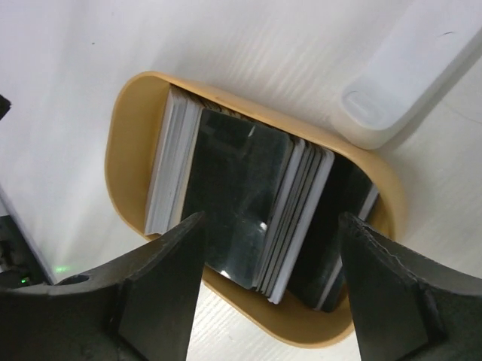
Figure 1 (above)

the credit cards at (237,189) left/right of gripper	left
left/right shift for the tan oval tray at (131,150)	left 99 mm
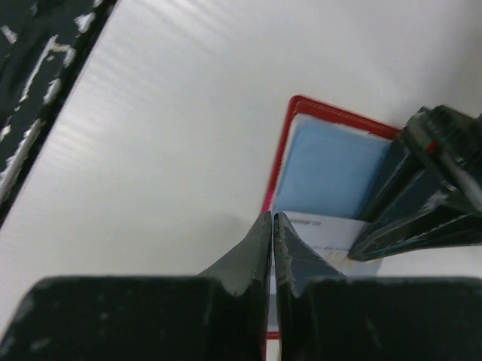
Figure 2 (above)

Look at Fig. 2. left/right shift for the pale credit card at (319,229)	right 29 mm
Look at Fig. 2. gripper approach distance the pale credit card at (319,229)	24 mm
